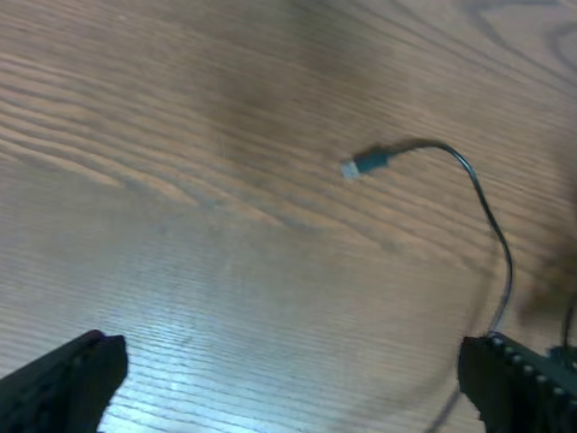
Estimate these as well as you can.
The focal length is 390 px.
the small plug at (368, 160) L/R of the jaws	right
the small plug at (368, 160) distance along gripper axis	26.3 cm
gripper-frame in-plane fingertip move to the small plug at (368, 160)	right by 6.5 cm; down by 3.6 cm
